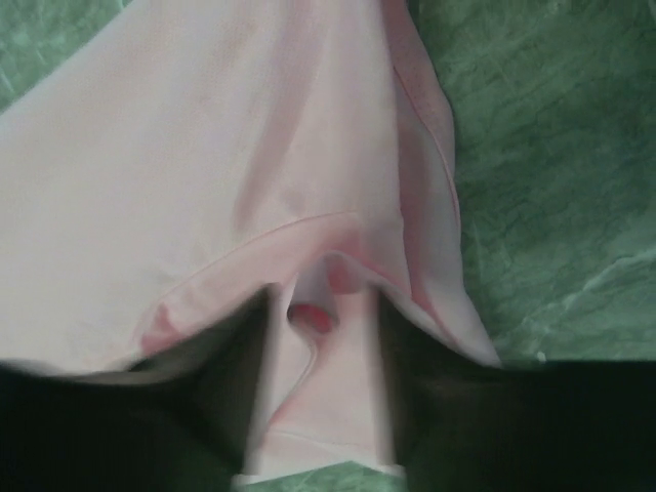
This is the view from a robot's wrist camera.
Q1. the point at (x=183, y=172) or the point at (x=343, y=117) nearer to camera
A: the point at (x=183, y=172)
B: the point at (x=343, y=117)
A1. B

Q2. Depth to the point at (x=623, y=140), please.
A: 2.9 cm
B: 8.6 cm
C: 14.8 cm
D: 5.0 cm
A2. C

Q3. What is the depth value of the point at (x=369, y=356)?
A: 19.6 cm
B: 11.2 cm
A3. A

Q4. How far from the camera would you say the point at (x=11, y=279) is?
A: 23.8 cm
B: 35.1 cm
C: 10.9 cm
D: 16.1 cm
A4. A

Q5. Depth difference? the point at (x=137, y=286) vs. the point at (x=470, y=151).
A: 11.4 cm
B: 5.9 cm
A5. B

